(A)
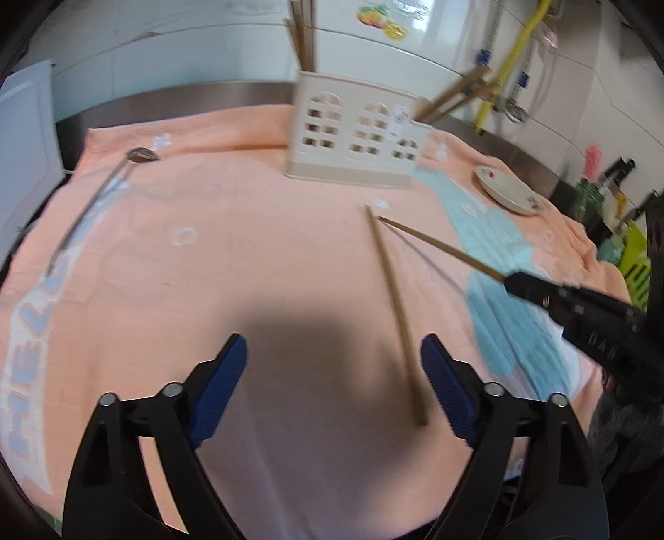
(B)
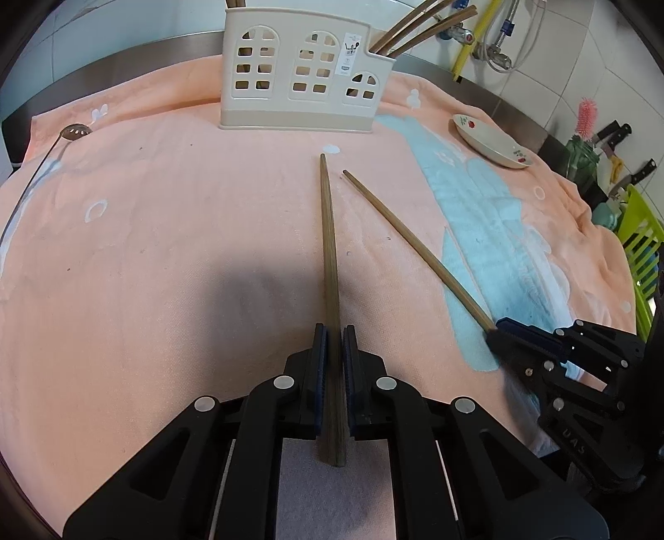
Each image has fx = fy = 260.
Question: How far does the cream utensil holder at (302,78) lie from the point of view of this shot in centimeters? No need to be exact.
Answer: The camera is 21 centimetres from the cream utensil holder at (302,78).

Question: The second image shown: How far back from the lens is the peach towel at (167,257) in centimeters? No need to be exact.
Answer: Around 13 centimetres.

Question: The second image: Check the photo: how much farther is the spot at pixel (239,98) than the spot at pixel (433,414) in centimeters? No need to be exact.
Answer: Roughly 14 centimetres.

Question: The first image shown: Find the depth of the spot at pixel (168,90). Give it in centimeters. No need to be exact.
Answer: Close to 27 centimetres.

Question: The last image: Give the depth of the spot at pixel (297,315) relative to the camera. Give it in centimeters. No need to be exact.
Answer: Estimated at 13 centimetres.

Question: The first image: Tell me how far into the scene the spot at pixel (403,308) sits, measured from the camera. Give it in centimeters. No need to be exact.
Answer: I'd say 20 centimetres.

